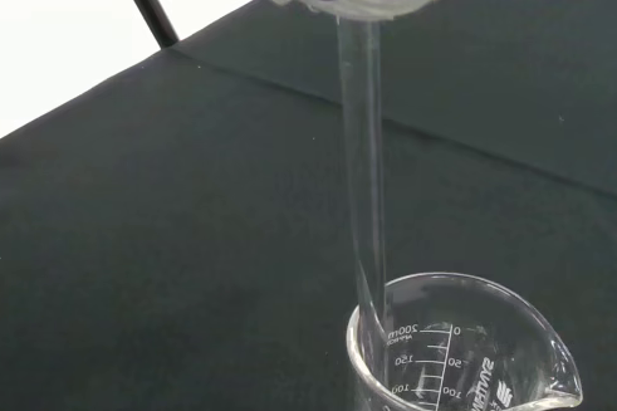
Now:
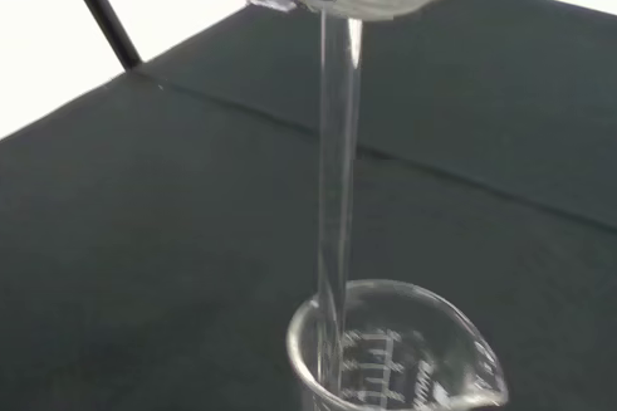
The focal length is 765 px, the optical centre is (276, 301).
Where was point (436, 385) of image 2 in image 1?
[501, 383]
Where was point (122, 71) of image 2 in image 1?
[158, 49]
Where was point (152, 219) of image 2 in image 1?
[190, 202]
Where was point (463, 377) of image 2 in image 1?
[534, 377]
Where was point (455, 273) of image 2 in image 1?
[508, 262]
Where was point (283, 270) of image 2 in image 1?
[326, 257]
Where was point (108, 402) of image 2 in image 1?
[147, 393]
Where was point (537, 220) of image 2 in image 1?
[593, 207]
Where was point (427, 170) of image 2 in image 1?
[476, 153]
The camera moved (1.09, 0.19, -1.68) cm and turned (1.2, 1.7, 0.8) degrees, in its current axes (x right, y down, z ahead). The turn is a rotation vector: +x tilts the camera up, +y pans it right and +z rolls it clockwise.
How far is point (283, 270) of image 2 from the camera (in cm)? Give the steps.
Match in image 1: (326, 257)
Lens distortion: small
Without the rotation = (326, 257) rotated by (-1.2, -1.7, -0.8) degrees = (303, 273)
Disparity in x = 303 - 283 = 20 px
Pixels from centre = 303 - 276 = 27 px
Depth = (focal length * move right - pixels from centre * move ahead) / disparity = (765 * 1.09 - 27 * (-1.68)) / 20 = (833.85 - (-45.36)) / 20 = 879.21 / 20 = 44.0 cm
